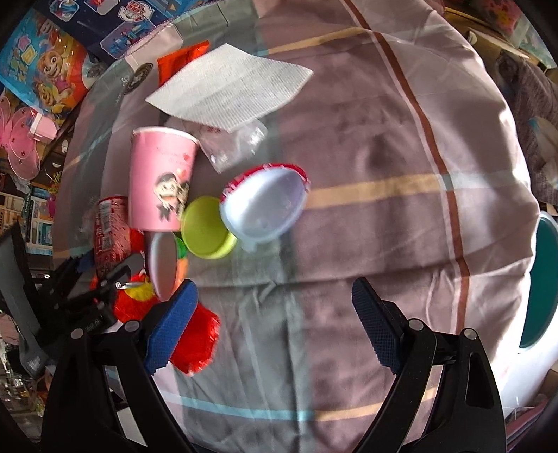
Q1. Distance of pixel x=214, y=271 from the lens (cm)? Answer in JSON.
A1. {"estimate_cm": 18.9}

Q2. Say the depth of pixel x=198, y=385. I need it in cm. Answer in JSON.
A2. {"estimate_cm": 18.0}

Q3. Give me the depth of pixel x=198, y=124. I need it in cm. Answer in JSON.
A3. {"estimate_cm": 17.5}

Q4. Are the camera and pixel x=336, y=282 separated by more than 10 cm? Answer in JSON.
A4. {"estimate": true}

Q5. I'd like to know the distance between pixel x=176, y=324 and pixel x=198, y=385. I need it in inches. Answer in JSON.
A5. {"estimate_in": 6.9}

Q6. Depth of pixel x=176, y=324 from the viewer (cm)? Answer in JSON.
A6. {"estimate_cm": 7.6}

